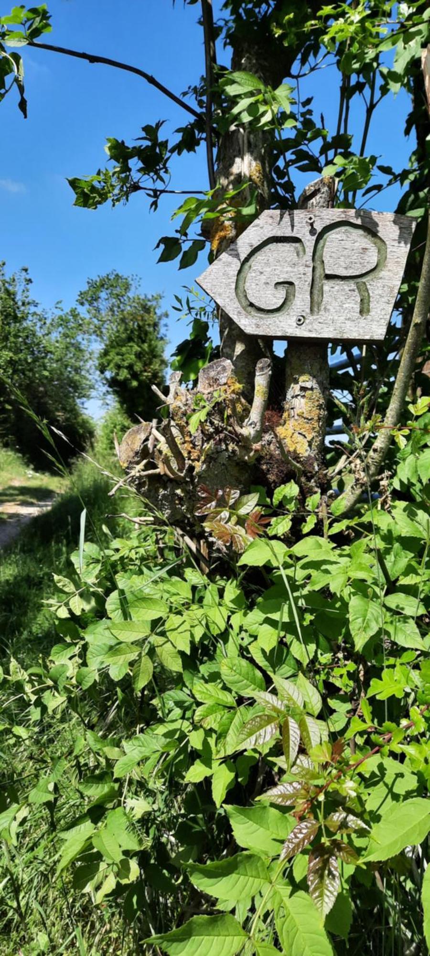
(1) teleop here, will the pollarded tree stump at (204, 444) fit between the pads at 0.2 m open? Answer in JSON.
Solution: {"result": false}
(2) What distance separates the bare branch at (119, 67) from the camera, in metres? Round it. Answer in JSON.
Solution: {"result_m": 1.5}
